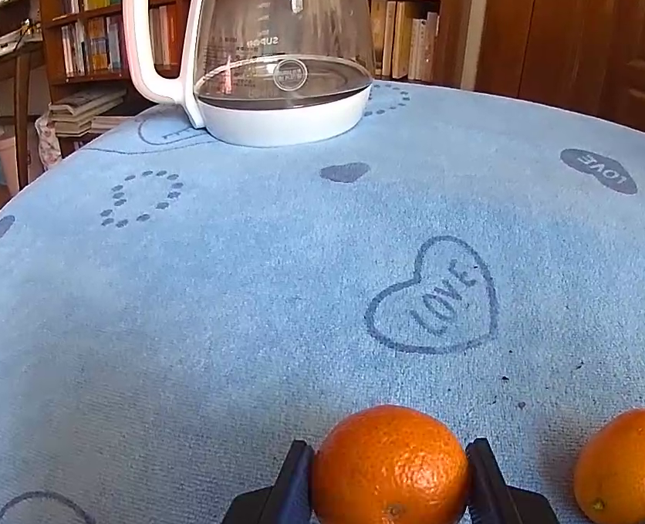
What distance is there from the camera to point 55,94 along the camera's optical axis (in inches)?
68.31

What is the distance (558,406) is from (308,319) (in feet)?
0.356

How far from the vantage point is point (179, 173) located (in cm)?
30.7

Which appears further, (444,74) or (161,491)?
(444,74)

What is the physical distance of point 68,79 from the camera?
1675 millimetres

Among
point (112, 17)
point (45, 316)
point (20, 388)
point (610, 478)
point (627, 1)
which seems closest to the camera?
point (610, 478)

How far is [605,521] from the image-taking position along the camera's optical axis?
111 millimetres

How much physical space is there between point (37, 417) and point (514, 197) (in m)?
0.288

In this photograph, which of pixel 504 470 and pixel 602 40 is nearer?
pixel 504 470

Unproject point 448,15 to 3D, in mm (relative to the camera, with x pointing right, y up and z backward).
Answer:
(284, 619, -1034)

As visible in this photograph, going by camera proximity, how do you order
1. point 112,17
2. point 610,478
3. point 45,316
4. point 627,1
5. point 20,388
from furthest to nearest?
point 112,17 > point 627,1 > point 45,316 > point 20,388 > point 610,478

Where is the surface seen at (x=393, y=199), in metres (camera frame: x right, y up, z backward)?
(0.041, 0.037, -0.278)

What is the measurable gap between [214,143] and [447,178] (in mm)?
174

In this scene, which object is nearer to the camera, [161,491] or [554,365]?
[161,491]

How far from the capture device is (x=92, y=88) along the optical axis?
174.3 cm

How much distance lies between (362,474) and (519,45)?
135.5cm

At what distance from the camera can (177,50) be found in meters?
1.433

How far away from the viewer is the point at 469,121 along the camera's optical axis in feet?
1.300

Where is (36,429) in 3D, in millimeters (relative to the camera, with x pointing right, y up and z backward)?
(-113, -59, -152)

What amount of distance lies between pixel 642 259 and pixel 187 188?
0.920ft

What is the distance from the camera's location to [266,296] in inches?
8.32

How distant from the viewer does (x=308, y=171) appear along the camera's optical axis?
307 mm

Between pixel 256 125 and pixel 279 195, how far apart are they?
0.299ft
